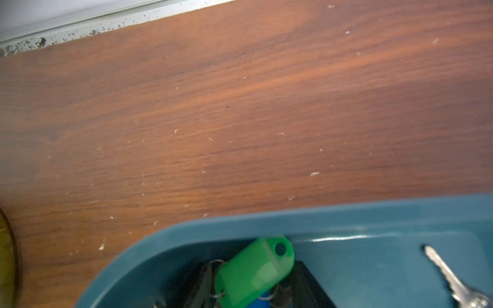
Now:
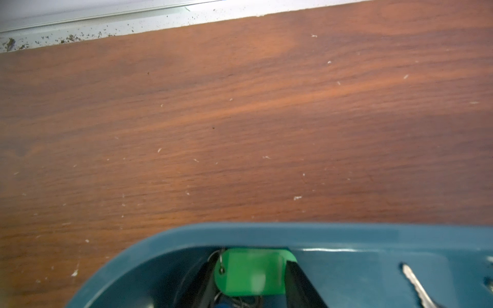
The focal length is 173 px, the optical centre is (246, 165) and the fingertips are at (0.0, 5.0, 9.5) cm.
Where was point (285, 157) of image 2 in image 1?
[301, 133]
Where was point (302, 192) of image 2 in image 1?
[320, 167]
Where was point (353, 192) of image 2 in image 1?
[376, 166]
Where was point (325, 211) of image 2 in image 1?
[345, 187]
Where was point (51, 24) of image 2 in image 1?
[76, 22]
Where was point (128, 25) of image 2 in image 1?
[144, 15]
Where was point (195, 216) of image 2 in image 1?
[211, 194]
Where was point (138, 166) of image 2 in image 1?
[156, 147]
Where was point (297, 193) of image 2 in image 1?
[314, 169]
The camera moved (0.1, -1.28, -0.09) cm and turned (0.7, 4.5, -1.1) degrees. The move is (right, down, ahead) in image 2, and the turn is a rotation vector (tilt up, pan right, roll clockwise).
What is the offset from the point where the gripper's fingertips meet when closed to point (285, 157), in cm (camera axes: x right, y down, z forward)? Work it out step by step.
In image 1: (301, 133)
Lens distortion: small
Corrected for the turn = (301, 133) rotated by (-0.7, -4.5, 1.1) degrees = (287, 137)
Shift in y = 137 − 157 = -20 px
Pixels from centre = 137 − 165 = -28 px
Depth = (focal length × move down − pixels from centre × move ahead) ÷ shift = (173 × (-1.28) − (-28) × (-0.09)) ÷ (-20) = (-221.44 − 2.52) ÷ (-20) = -223.96 ÷ (-20) = 11.2 cm
Right of the camera = (x − centre x) × depth ÷ focal length = (285 − 246) × 11.2 ÷ 173 = 2.5 cm
Down from the camera = (y − centre y) × depth ÷ focal length = (157 − 165) × 11.2 ÷ 173 = -0.5 cm
Offset = (right, down, depth) − fingertips = (2.5, -0.5, 11.2) − (0.0, 5.0, 9.5) = (2.5, -5.5, 1.7) cm
Between the fingers? no
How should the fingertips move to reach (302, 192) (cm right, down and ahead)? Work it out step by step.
In image 1: (320, 167)
Lens distortion: small, but non-square pixels can throw off triangulation
Estimated depth ≈ 11.3 cm
Right of the camera ≈ 3.6 cm
Down from the camera ≈ 1.6 cm
Offset = (right, down, depth) − fingertips = (3.6, 1.6, 11.3) − (0.0, 5.0, 9.5) = (3.6, -3.4, 1.8) cm
Between the fingers? no
